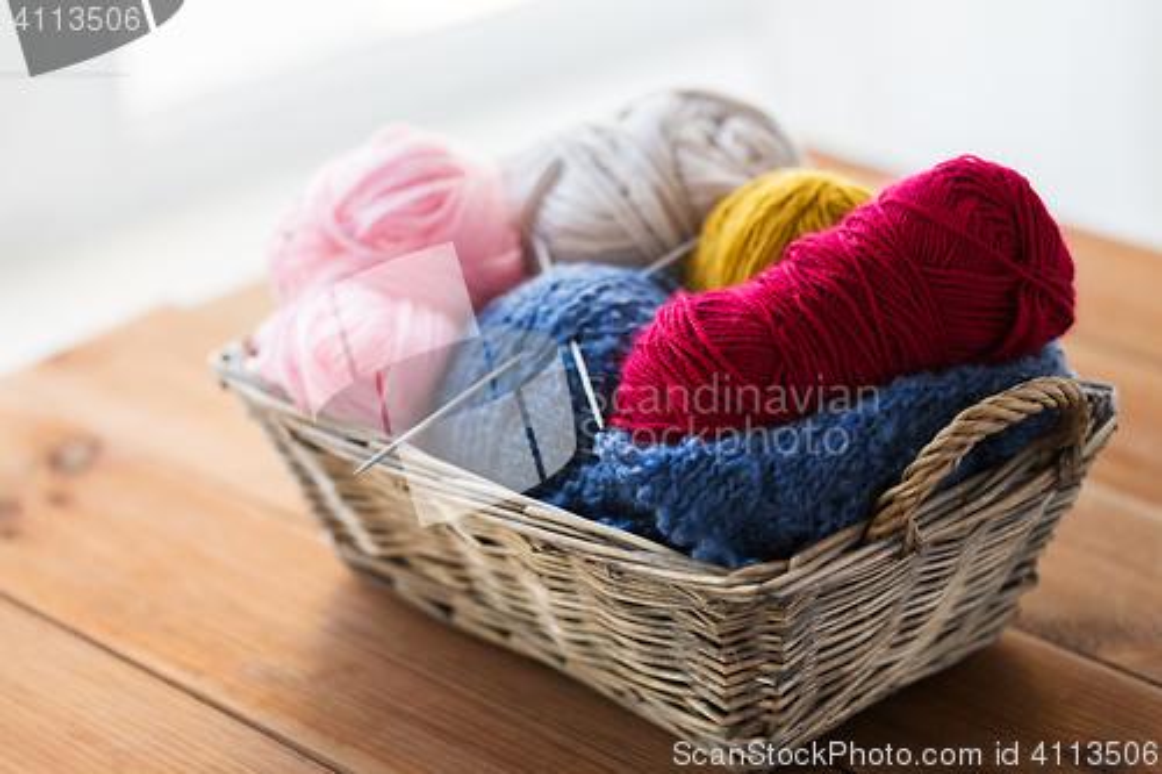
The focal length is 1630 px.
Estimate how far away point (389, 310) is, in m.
0.717
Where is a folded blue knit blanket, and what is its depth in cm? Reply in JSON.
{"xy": [793, 466], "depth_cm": 60.7}
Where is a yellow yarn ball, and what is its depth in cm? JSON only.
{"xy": [768, 224], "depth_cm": 72.5}
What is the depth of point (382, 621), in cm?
76.7
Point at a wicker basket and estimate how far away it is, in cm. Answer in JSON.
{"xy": [707, 610], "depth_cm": 60.8}
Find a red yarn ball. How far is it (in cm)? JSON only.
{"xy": [861, 305], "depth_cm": 62.8}
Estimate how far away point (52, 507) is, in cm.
84.9
